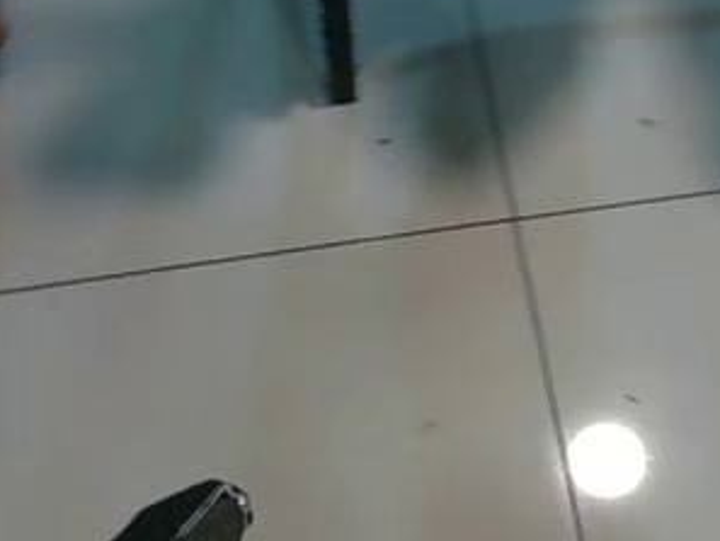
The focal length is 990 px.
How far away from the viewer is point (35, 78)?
3.099 feet

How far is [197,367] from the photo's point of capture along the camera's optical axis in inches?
32.74

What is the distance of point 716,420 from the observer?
2.542 ft

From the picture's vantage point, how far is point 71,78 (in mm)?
942

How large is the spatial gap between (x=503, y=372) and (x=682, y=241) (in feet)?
0.65

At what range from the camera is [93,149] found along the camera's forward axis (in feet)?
3.00

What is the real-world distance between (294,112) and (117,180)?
0.17 m

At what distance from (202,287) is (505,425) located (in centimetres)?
28.1

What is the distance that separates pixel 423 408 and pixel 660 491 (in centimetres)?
20.1

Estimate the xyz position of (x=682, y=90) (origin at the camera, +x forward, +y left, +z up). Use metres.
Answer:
(0.893, -0.292, 0.162)

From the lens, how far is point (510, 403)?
31.19 inches

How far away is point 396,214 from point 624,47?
0.873 feet

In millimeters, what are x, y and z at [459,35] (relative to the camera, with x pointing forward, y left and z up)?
(931, -93, 213)

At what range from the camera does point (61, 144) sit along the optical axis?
3.012ft

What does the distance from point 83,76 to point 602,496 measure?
0.59 meters

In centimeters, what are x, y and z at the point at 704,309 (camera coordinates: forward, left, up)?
(81.5, -29.1, -3.2)

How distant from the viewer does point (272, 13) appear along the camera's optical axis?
3.131 ft

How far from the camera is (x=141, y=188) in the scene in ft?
2.94
